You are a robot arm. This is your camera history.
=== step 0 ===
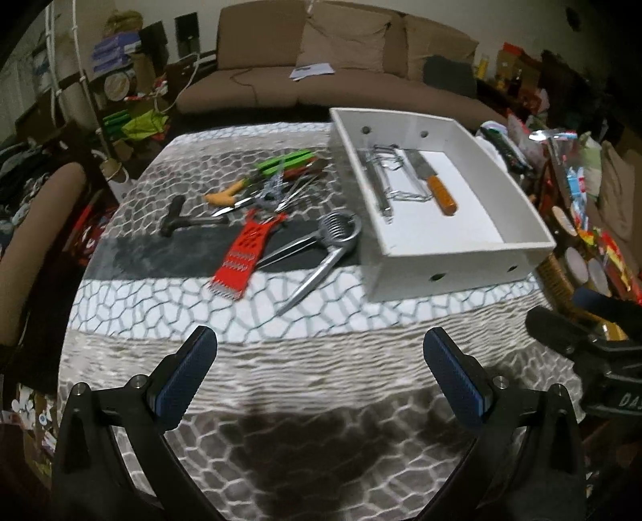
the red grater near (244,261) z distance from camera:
32.1 cm
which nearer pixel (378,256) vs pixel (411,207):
pixel (378,256)
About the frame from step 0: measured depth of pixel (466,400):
6.4 cm
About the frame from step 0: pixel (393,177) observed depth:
47.3 cm
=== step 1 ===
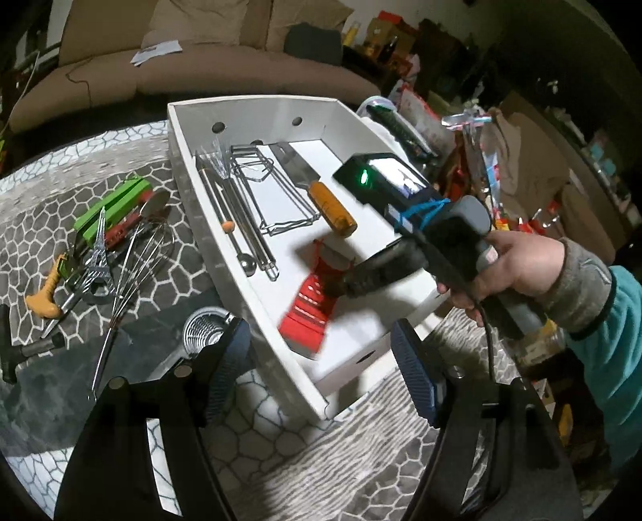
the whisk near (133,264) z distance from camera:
21.9 cm
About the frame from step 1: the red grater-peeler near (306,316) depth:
26.1 cm
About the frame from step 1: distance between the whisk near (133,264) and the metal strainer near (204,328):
12.9 cm
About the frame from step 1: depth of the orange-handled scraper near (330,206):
35.4 cm
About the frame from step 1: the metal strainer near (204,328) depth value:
18.4 cm
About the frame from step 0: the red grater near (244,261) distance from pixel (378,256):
17.6 cm
